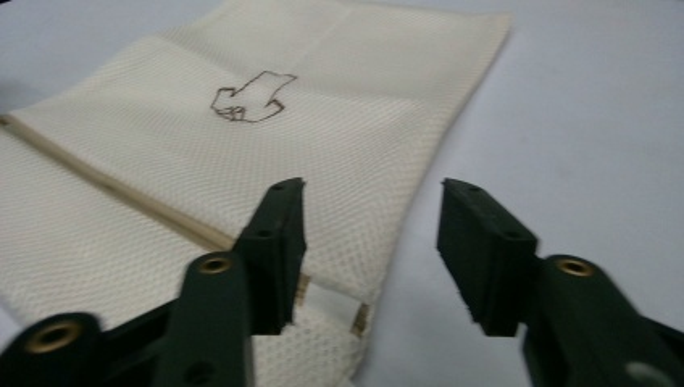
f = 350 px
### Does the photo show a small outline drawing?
Yep.

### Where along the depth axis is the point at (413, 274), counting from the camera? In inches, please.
~6.3 inches.

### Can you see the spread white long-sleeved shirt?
Nope.

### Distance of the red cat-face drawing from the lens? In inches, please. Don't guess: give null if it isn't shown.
null

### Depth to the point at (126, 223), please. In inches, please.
~7.5 inches.

